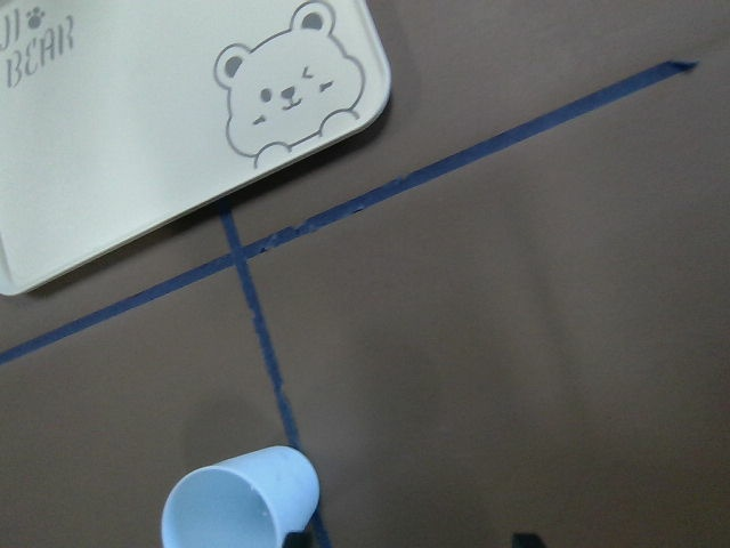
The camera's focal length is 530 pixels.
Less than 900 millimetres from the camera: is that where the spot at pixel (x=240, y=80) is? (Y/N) Y
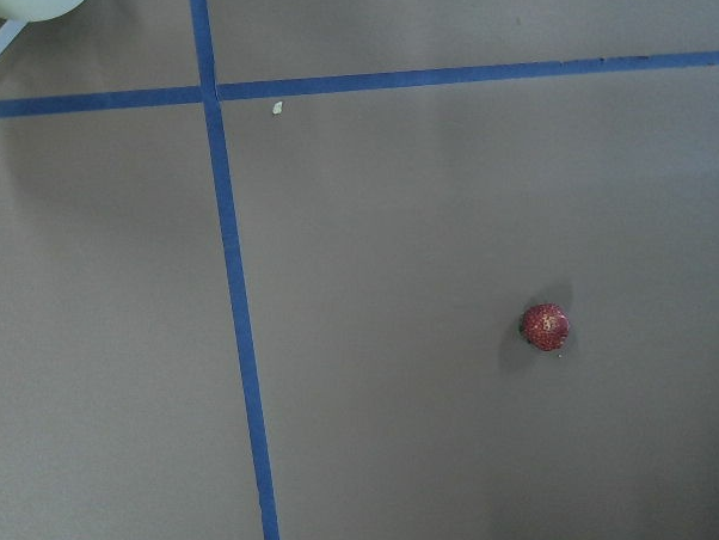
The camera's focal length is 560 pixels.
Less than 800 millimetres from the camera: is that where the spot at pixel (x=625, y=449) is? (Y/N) Y
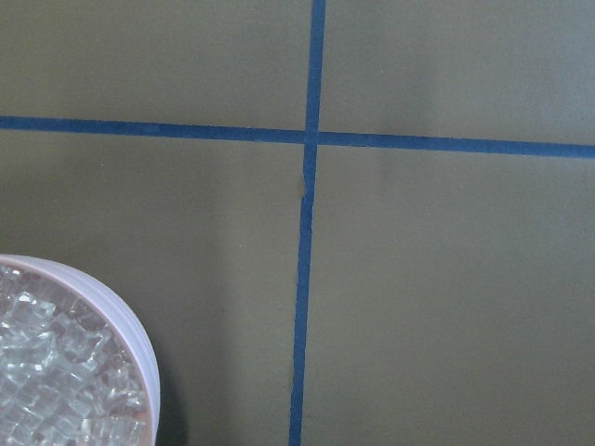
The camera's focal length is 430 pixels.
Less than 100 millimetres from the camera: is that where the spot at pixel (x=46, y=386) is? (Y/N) N
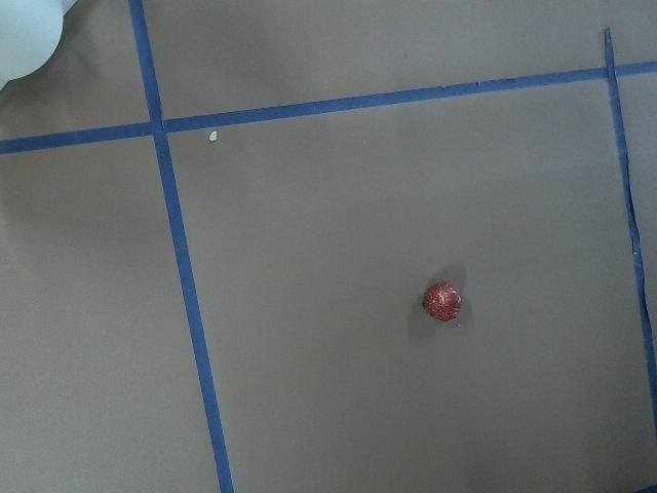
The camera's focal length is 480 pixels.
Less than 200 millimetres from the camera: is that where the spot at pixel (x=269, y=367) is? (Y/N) N
